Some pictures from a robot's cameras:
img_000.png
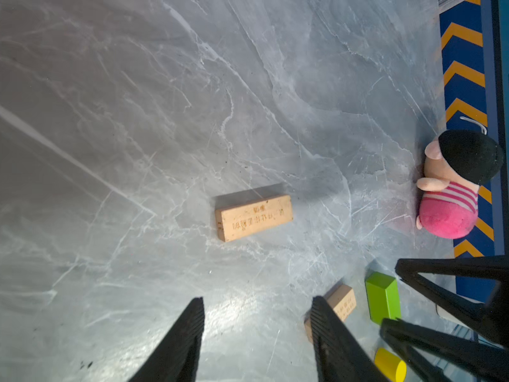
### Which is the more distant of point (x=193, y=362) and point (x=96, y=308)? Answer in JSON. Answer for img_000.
{"value": "point (x=96, y=308)"}

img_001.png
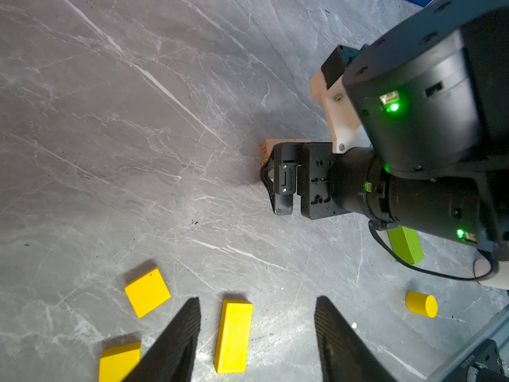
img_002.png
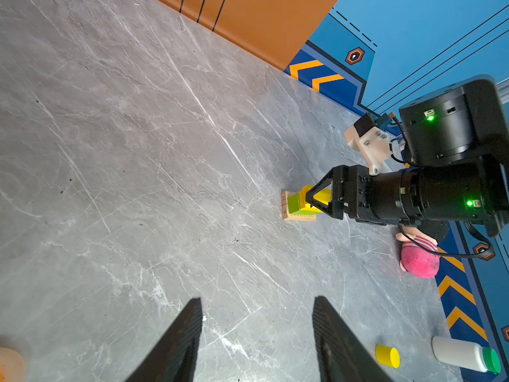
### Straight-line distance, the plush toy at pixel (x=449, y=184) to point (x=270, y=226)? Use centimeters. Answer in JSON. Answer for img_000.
{"value_cm": 35.0}

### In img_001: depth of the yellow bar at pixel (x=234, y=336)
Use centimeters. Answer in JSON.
{"value_cm": 22.6}

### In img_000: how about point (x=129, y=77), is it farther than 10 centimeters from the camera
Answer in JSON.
{"value": true}

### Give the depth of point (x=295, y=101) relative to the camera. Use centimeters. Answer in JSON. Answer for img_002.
{"value_cm": 53.9}

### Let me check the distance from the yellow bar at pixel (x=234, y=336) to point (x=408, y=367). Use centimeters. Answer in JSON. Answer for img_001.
{"value_cm": 30.4}

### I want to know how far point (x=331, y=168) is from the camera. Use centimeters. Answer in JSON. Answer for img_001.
{"value_cm": 19.8}

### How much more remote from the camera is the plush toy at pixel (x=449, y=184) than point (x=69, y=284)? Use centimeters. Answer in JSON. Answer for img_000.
{"value_cm": 21.3}

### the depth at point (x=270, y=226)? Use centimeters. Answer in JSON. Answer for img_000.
{"value_cm": 20.0}

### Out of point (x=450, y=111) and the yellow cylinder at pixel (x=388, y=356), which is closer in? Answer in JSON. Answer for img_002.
{"value": "point (x=450, y=111)"}

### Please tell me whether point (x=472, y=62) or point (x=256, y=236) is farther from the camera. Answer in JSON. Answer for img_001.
{"value": "point (x=256, y=236)"}

